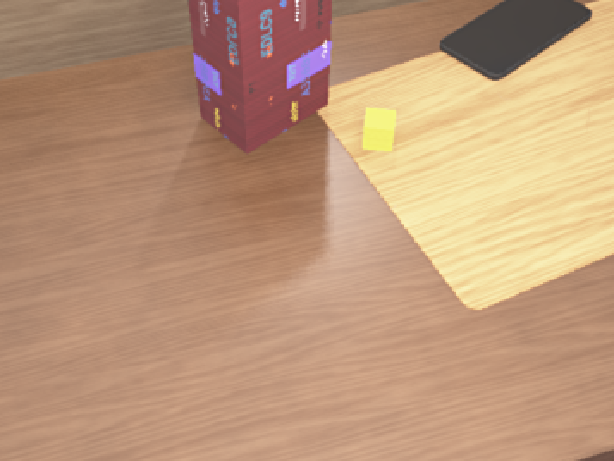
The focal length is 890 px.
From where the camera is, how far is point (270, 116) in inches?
29.86

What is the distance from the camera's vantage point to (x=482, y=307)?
26.19 inches

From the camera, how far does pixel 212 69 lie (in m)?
0.733

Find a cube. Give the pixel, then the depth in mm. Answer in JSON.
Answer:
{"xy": [379, 129], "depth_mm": 754}

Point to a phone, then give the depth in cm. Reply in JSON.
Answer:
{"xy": [515, 31], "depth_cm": 87.1}

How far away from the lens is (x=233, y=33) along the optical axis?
67.7 cm

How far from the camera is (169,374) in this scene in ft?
2.053

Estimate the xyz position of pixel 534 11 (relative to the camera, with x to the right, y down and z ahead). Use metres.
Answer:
(0.226, -0.219, 0.893)

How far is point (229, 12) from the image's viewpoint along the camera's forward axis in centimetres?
66.5

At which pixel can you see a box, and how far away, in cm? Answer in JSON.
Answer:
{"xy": [262, 30], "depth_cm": 68.5}

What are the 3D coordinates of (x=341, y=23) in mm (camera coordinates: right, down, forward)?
(34, -209, 895)

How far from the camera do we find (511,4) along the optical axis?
90.1 centimetres

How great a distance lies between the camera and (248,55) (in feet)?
2.269
